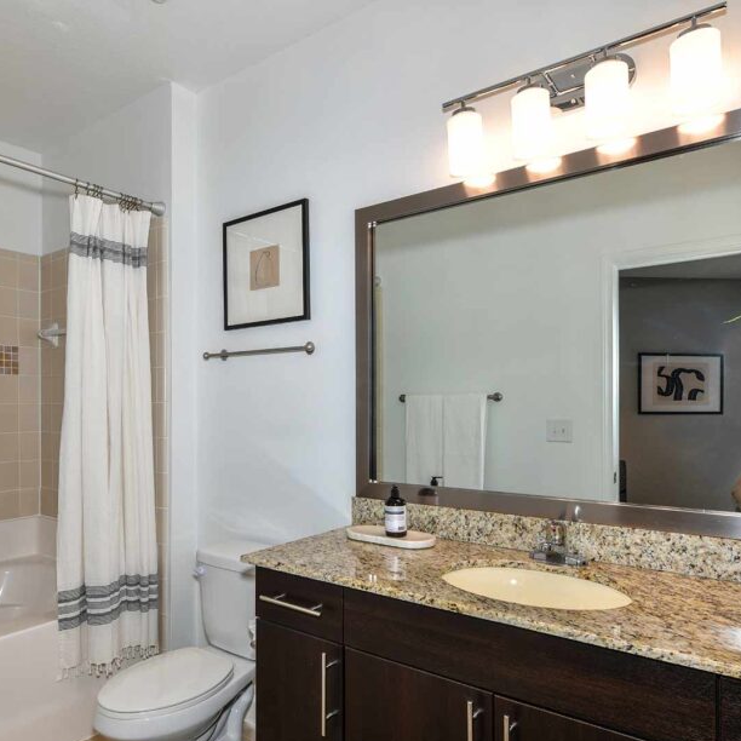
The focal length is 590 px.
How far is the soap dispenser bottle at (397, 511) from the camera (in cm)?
170.7
